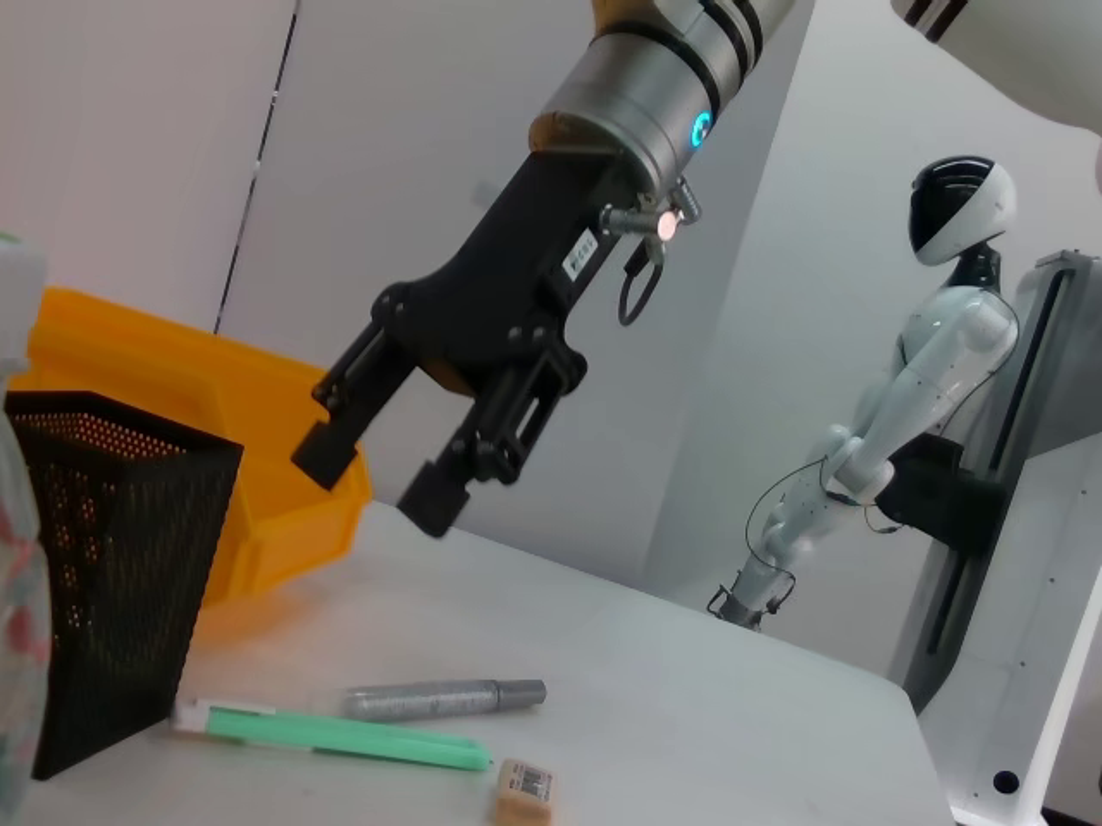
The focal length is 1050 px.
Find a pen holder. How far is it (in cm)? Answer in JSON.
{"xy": [131, 486], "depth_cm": 33.4}
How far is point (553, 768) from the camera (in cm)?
45.3
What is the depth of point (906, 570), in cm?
246.8
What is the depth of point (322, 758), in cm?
40.6
